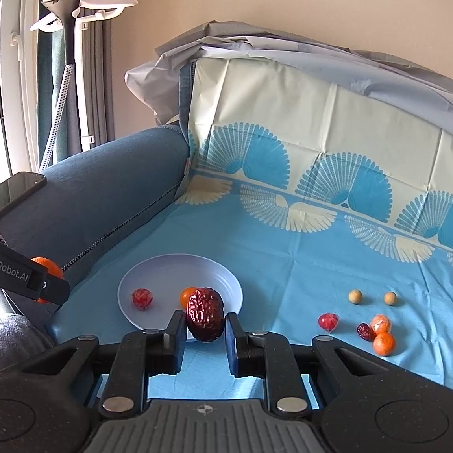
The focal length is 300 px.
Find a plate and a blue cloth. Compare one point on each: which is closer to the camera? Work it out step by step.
Plate: at (165, 274), depth ≈ 51.9 cm
Blue cloth: at (432, 333), depth ≈ 41.6 cm
Compare the depths: 41.6 < 51.9
Closer to the camera: blue cloth
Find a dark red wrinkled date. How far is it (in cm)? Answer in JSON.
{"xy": [205, 308], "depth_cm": 13.7}
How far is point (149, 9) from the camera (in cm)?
81.6
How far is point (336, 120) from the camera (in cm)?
66.9
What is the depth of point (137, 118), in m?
1.10
